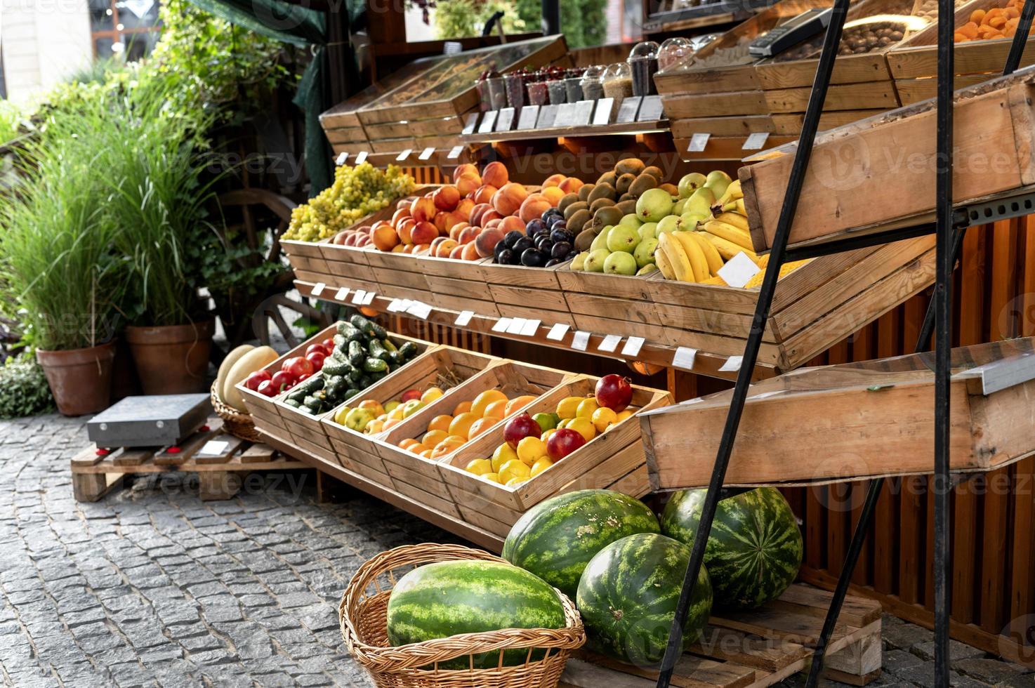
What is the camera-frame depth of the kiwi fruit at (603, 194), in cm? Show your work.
Edge pixels: (587, 196), (616, 192)
Physical size parallel to the image plane ~ 10.9 cm
Apparent size = sqrt((616 - 587)**2 + (196 - 192)**2) = 29 px
Focal length ~ 1010 px
Distance = focal length * physical size / apparent size = 1010 * 10.9 / 29 = 379.6 cm
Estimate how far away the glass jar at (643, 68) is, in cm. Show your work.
Edge pixels: (643, 41), (642, 96)
Physical size parallel to the image plane ~ 19.5 cm
Apparent size = sqrt((643 - 642)**2 + (96 - 41)**2) = 55 px
Distance = focal length * physical size / apparent size = 1010 * 19.5 / 55 = 358.1 cm
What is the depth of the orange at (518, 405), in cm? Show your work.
Edge pixels: (504, 415), (535, 396)
Physical size parallel to the image plane ~ 13.9 cm
Apparent size = sqrt((535 - 504)**2 + (415 - 396)**2) = 36 px
Distance = focal length * physical size / apparent size = 1010 * 13.9 / 36 = 390.0 cm
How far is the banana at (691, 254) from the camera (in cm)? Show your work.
Edge pixels: (683, 231), (704, 280)
Physical size parallel to the image plane ~ 15.5 cm
Apparent size = sqrt((704 - 683)**2 + (280 - 231)**2) = 53 px
Distance = focal length * physical size / apparent size = 1010 * 15.5 / 53 = 295.4 cm
